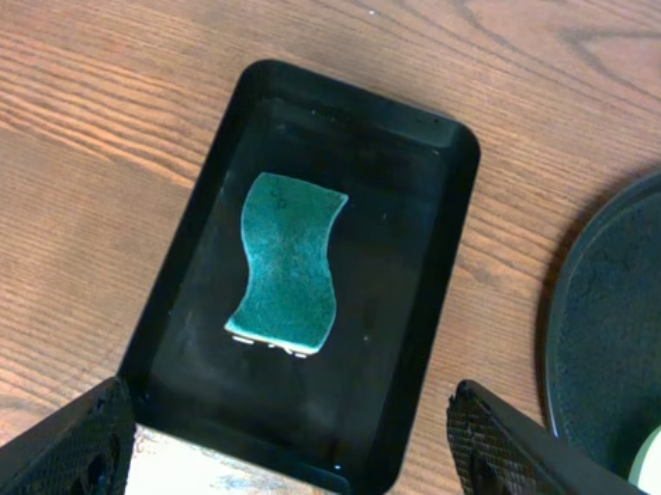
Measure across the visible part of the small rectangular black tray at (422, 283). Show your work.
Physical span: about 27.7 cm
Opposite edges: (246, 458), (371, 94)
Span in pixels = sqrt((371 - 246)^2 + (458 - 94)^2) = 385 px
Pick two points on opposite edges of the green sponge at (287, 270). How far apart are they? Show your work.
Physical span: about 11.6 cm
Opposite edges: (276, 346), (301, 180)
Span in pixels = sqrt((301 - 276)^2 + (346 - 180)^2) = 168 px
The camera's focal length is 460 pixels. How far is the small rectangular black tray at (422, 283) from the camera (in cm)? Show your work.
Distance from the camera = focal length * physical span / span in pixels = 460 * 27.7 / 385 = 33.1 cm
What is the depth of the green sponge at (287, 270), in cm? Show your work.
Distance from the camera = focal length * physical span / span in pixels = 460 * 11.6 / 168 = 31.8 cm
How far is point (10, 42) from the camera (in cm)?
37.3
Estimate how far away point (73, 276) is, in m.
0.333
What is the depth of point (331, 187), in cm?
35.7
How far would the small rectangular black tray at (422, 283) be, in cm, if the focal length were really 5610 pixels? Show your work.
Distance from the camera = focal length * physical span / span in pixels = 5610 * 27.7 / 385 = 403.6 cm
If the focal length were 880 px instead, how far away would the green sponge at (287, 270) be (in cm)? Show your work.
Distance from the camera = focal length * physical span / span in pixels = 880 * 11.6 / 168 = 60.8 cm
